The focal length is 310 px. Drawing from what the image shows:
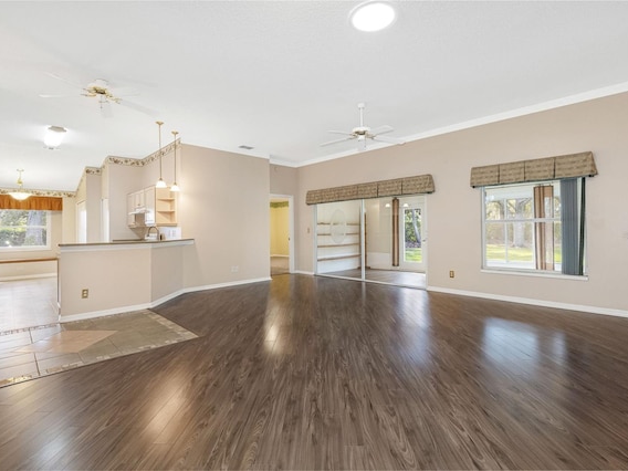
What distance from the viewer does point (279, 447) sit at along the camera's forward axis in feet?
5.37

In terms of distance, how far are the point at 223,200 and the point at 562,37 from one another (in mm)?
5554

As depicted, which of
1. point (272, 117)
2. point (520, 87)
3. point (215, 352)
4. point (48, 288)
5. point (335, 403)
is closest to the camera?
point (335, 403)

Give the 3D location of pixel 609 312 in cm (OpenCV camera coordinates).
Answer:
(388, 101, 416)

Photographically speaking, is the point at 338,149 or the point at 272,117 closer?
the point at 272,117

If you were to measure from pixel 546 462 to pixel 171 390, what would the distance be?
2.27m

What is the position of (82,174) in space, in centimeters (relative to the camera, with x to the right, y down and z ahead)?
(-637, -169, 841)

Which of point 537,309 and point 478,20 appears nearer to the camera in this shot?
point 478,20

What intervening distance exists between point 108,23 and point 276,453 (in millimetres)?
3510

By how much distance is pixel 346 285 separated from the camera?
6522mm

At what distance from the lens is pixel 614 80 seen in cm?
395

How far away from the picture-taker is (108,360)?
2742 millimetres

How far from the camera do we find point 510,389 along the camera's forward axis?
88.3 inches

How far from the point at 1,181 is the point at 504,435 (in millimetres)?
12595

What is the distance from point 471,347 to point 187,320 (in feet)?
10.9

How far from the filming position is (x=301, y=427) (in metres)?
1.80

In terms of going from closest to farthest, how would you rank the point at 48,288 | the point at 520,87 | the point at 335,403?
the point at 335,403 → the point at 520,87 → the point at 48,288

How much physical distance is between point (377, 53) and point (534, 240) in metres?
3.79

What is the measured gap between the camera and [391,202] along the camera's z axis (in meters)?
6.66

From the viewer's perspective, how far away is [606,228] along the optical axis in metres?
4.20

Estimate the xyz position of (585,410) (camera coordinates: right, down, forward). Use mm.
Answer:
(1709, 1105, 1990)

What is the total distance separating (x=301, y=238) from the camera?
27.2ft

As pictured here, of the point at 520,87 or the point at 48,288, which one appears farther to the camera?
the point at 48,288
